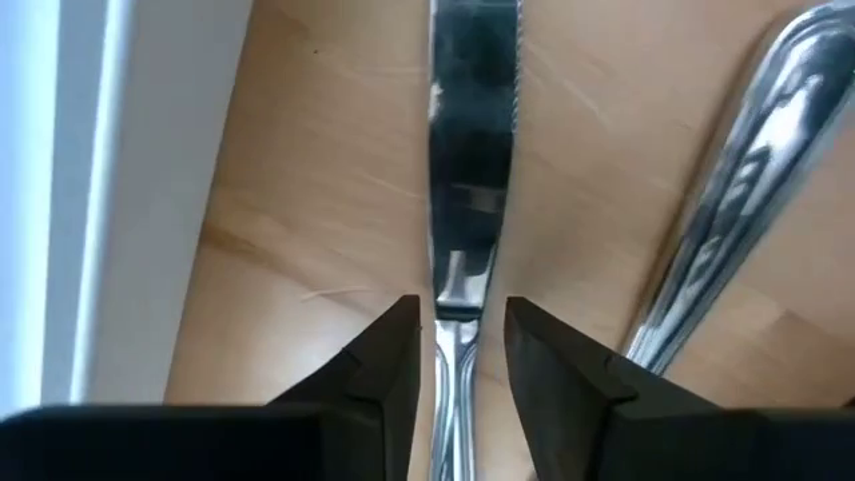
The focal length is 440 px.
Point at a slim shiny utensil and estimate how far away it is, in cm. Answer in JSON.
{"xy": [788, 108], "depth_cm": 8.8}
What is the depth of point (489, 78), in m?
0.090
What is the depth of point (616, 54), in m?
0.089
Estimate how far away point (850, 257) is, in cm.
9.9
